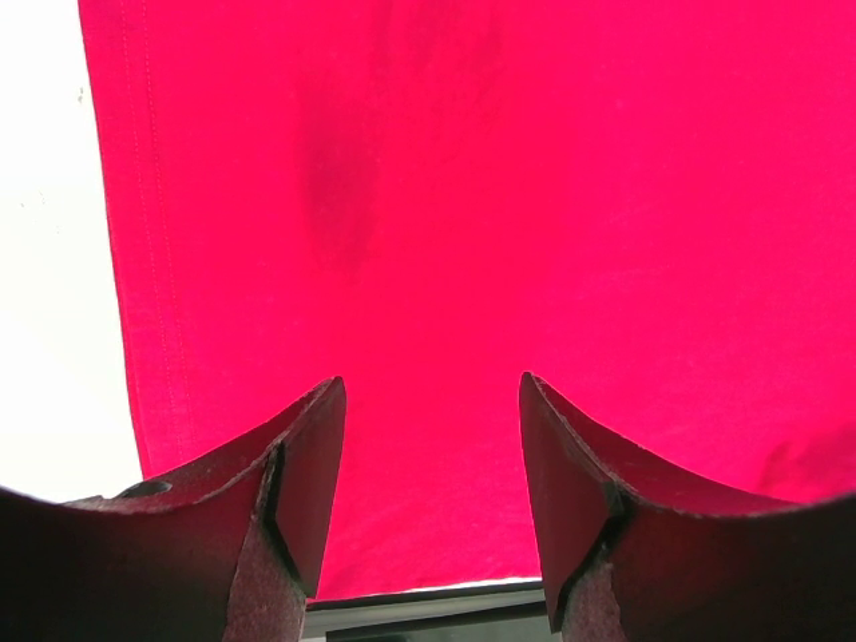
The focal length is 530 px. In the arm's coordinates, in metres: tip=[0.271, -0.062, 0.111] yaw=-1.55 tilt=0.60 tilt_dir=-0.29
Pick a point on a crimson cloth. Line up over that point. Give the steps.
Crimson cloth: at (425, 201)
Spot straight below the gripper: (387, 297)
Error right in the picture ≈ 0.019 m
Error up in the picture ≈ 0.043 m
Picture right, in the arm's axes = (cos(yaw), sin(yaw)) = (cos(-1.55), sin(-1.55)) = (0.021, -1.000)
Picture up, in the arm's axes = (-sin(yaw), cos(yaw)) = (1.000, 0.021)
Move = error right × picture right + error up × picture up = 0.019 × (0.021, -1.000) + 0.043 × (1.000, 0.021) = (0.043, -0.018) m
Goal = tip + move = (0.271, -0.062) + (0.043, -0.018) = (0.314, -0.080) m
Distance to move = √(0.043² + (-0.018)²) = 0.047 m
Lined up before moving (within 0.02 m)? 0.047 ≥ 0.02, so no
